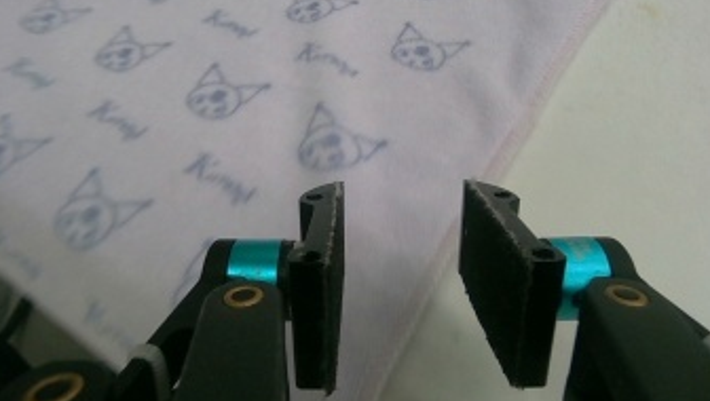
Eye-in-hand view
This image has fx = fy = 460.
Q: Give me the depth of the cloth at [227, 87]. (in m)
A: That's 0.170 m.
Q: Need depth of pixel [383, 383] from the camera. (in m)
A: 0.113 m from the camera.
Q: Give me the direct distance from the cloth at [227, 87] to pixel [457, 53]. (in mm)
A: ~88 mm
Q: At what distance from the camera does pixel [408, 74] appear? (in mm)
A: Approximately 170 mm.
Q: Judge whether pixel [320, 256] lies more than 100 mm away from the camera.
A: no
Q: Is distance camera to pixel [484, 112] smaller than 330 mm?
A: yes
